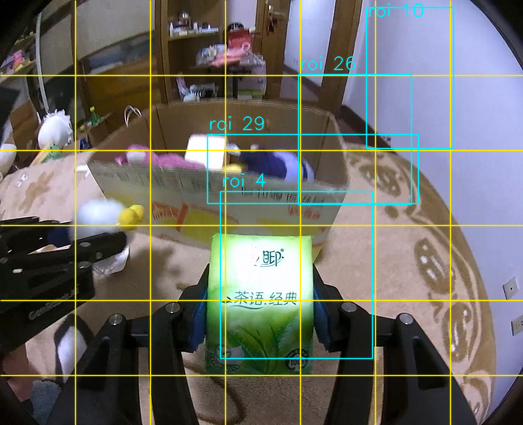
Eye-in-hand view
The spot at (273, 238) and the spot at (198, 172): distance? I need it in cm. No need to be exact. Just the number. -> 8
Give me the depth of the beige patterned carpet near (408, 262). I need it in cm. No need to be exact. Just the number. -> 21
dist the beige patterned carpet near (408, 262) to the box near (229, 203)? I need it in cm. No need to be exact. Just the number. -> 24
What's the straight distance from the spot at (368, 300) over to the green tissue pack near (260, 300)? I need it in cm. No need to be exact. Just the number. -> 16
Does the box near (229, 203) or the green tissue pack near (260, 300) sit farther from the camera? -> box
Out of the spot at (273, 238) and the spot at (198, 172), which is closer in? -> spot at (273, 238)
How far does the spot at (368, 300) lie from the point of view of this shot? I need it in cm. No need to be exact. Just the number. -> 18
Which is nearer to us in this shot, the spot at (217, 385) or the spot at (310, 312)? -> spot at (310, 312)
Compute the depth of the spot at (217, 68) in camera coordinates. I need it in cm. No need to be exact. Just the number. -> 101
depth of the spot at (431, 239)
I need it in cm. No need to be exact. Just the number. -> 24
